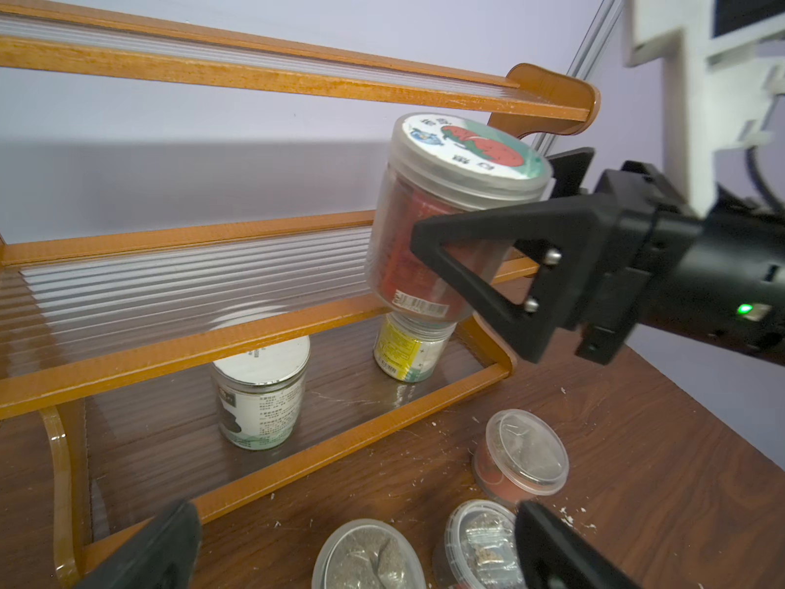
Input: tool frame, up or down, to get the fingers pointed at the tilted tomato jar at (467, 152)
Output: Up.
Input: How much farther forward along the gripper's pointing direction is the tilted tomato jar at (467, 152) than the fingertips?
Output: About 12.9 centimeters.
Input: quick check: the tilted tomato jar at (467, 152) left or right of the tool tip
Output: Right.
